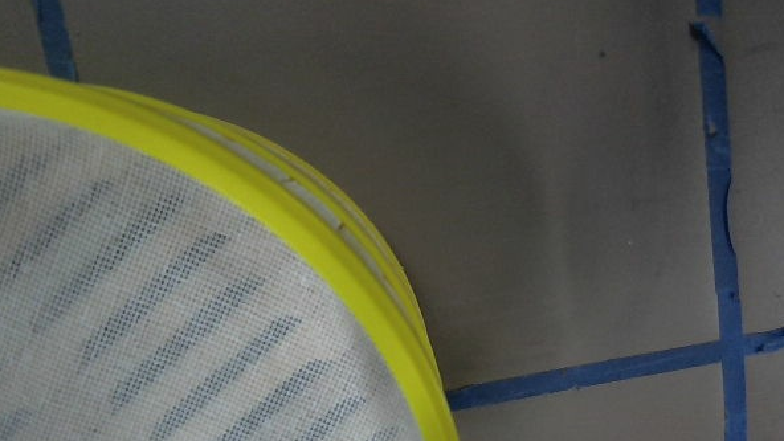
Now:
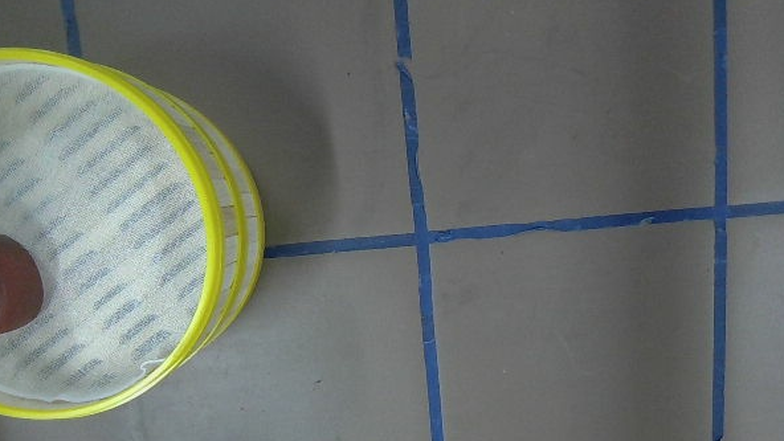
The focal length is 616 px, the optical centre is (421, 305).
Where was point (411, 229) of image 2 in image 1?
[713, 335]
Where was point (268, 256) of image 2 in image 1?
[452, 408]
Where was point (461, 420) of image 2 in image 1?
out of view
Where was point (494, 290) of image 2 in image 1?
out of view
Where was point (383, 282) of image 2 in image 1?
[661, 433]
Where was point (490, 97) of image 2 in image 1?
out of view
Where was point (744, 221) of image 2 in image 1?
out of view
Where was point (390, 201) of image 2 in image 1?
[675, 290]
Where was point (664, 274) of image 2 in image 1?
out of view
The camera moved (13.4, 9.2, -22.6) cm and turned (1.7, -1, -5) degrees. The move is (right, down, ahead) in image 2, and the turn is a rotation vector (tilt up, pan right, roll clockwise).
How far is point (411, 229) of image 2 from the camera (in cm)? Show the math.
Same point in image 1: (713, 335)
Lens distortion: small
Corrected for the turn = (713, 335) rotated by (-1.7, 1, 5) degrees = (722, 380)
Disparity in x = 722 − 411 = 311 px
Pixels from centre = 722 − 421 = 301 px
Depth = (focal length × move right − pixels from centre × move ahead) / disparity = (616 × 13.4 − 301 × (-22.6)) / 311 = (8254.4 − (-6802.6)) / 311 = 15057 / 311 = 48.4 cm
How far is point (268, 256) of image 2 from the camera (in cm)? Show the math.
Same point in image 1: (452, 408)
Lens distortion: small
Corrected for the turn = (452, 408) rotated by (-1.7, 1, 5) degrees = (453, 430)
Disparity in x = 453 − 268 = 185 px
Pixels from centre = 453 − 421 = 32 px
Depth = (focal length × move right − pixels from centre × move ahead) / disparity = (616 × 13.4 − 32 × (-22.6)) / 185 = (8254.4 − (-723.2)) / 185 = 8977.6 / 185 = 48.5 cm
